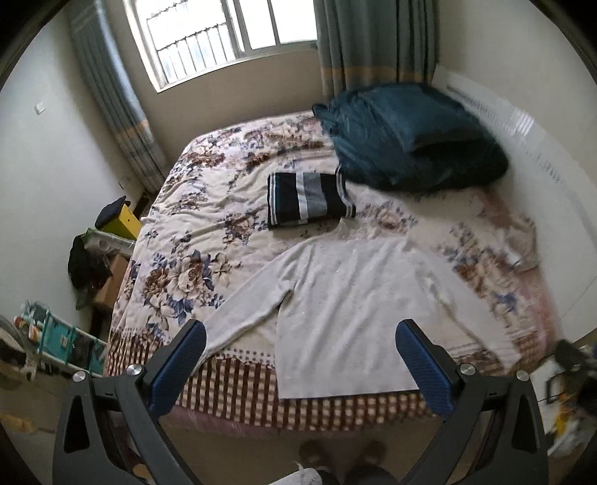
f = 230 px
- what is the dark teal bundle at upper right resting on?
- the bed
- Camera distance of the point at [444, 104]?
- 65.8 cm
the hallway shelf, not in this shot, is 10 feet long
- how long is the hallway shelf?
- The hallway shelf is 10 feet long.
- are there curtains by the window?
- yes, there are
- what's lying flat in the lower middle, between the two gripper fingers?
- a white long-sleeved top
- Compute the norm of the vector from the folded dark striped garment near [307, 198] to the point at [147, 162].
- 135.4 cm
- What's farther from the viewpoint: the point at [135, 267] or the floral bed near [209, 194]?
- the floral bed near [209, 194]
